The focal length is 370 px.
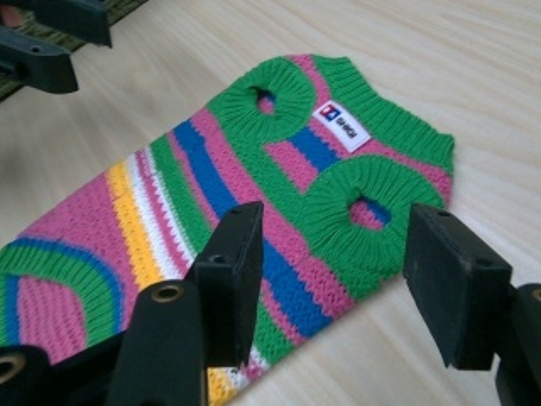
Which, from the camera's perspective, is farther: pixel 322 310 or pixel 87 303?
pixel 87 303

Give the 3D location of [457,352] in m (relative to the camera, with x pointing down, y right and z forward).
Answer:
(0.031, 0.038, 0.072)

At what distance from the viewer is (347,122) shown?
197mm

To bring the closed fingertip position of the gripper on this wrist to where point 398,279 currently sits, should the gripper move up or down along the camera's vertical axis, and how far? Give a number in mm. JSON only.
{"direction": "down", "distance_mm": 28}

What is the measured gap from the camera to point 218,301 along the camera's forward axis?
7.3 cm

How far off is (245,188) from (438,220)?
0.429 ft

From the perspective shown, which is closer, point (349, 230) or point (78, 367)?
point (78, 367)

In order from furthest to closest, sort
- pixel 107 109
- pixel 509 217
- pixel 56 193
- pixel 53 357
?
pixel 107 109 → pixel 56 193 → pixel 53 357 → pixel 509 217

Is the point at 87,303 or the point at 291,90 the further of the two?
the point at 291,90

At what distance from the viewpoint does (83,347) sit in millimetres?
194

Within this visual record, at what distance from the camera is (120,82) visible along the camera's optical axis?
12.16 inches

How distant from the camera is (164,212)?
0.216 metres

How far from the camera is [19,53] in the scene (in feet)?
0.571

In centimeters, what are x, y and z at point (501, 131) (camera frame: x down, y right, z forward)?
(-3.7, 11.8, 17.8)

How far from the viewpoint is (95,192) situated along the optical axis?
241 mm

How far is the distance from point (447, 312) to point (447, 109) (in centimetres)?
15.2

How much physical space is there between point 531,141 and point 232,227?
0.163m

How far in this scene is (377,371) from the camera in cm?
14.7

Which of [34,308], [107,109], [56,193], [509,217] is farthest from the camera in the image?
[107,109]

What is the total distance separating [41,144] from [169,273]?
18.5 centimetres

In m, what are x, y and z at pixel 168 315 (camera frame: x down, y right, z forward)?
(0.019, -0.017, 0.064)

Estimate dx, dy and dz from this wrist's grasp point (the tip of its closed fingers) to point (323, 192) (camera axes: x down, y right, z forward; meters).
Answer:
(-0.012, 0.010, 0.075)

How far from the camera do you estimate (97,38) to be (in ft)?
0.679

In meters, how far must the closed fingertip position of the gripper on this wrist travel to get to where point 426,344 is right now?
0.077

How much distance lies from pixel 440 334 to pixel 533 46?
19.8cm

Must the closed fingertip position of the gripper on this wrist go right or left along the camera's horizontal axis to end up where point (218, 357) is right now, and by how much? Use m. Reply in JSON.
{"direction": "left", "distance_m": 0.028}

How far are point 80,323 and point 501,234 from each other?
21.4 centimetres
